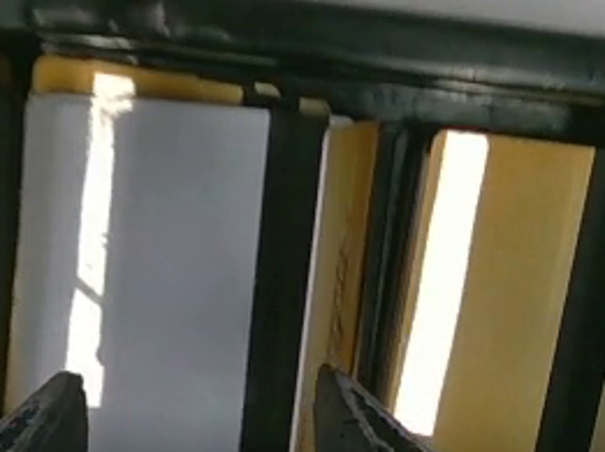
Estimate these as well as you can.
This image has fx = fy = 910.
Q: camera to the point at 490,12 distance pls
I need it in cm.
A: Its depth is about 21.7 centimeters.
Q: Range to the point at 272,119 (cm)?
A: The point at 272,119 sits about 19.4 centimeters away.
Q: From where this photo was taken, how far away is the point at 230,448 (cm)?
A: 20.5 centimeters from the camera.
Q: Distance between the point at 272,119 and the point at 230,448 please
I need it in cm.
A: 7.5 centimeters or so.
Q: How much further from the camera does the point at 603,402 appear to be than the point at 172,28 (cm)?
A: 7.8 centimeters farther.
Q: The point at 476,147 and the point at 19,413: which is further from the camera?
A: The point at 476,147, I'd say.
